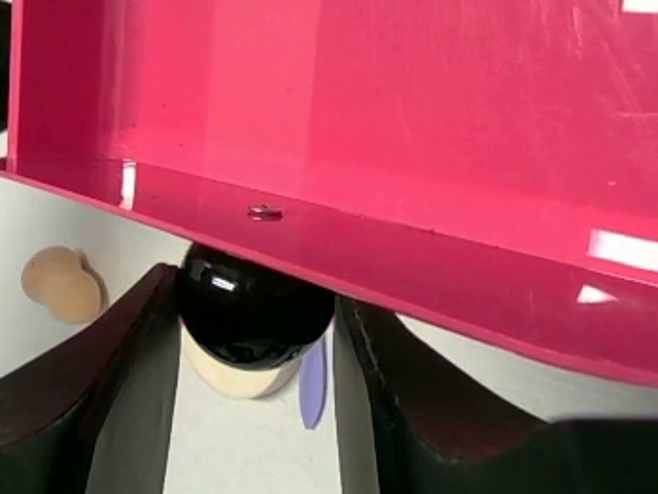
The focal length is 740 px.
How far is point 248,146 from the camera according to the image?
0.175 m

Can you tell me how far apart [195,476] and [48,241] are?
8.04 inches

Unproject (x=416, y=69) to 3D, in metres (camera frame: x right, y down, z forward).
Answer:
(0.017, -0.035, 0.144)

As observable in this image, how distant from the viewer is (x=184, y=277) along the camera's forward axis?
14.2cm

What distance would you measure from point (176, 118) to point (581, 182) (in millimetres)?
106

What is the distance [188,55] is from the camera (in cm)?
18.5

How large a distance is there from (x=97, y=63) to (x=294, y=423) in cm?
20.9

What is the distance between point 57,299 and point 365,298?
36.7 cm

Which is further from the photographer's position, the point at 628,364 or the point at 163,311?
the point at 163,311

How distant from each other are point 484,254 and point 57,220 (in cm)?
42.1

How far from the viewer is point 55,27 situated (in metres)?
0.188

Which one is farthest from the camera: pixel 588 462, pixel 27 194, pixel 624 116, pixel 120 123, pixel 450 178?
pixel 27 194

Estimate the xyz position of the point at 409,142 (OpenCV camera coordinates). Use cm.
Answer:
(1.6, -2.1, 14.8)

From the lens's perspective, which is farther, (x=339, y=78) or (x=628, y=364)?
(x=339, y=78)

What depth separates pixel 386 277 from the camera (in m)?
0.126

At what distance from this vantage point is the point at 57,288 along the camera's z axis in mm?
445

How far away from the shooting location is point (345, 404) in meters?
0.134

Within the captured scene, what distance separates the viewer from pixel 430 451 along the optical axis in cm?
6.3

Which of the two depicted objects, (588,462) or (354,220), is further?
(354,220)

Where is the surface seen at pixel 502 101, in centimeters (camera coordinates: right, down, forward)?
(3.1, -2.7, 13.5)

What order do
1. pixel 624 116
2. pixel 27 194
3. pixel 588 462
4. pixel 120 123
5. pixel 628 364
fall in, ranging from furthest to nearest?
pixel 27 194 → pixel 120 123 → pixel 624 116 → pixel 628 364 → pixel 588 462

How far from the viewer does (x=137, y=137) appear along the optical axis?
0.657 ft
